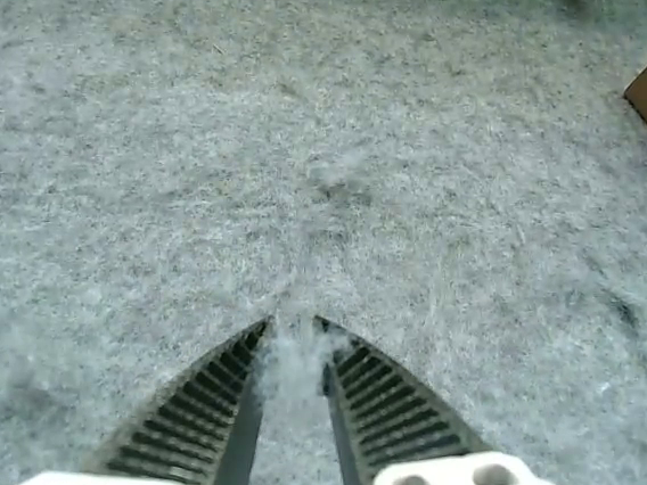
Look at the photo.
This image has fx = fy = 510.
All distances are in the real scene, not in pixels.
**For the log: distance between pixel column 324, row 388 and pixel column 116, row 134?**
~144 millimeters

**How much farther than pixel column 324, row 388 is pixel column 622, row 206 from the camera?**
~131 millimeters

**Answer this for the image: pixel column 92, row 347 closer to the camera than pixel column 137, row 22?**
yes

